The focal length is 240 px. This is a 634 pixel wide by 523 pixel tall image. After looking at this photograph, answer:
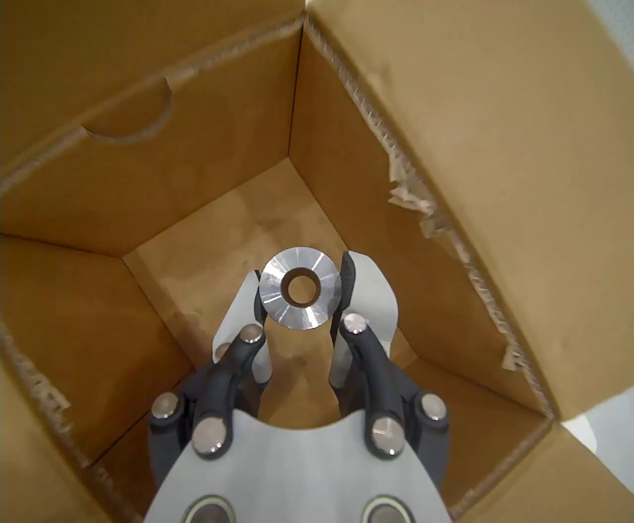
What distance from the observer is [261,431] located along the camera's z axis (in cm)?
6.3

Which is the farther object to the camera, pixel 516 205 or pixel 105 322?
pixel 105 322

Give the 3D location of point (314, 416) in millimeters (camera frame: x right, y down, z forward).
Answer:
(12, 166, 274)

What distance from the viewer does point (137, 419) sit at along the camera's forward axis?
164 millimetres

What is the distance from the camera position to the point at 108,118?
12.1 cm

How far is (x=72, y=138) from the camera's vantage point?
118mm

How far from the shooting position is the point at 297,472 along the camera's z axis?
5.8cm

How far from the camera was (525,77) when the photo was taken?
0.361 ft

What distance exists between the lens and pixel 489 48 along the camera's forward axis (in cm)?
11.1

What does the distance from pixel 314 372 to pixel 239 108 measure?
0.868ft

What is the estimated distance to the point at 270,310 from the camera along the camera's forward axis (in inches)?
4.25

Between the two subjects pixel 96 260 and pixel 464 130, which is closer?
pixel 464 130

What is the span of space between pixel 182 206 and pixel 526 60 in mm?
282

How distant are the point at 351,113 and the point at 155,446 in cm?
18.3

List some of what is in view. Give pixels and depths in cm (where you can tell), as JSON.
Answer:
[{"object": "box", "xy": [496, 124], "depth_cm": 11.9}, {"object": "ring", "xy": [276, 304]}]

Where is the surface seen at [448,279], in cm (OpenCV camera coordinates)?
(9.8, 0.7, 15.9)

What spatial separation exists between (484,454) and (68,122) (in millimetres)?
318
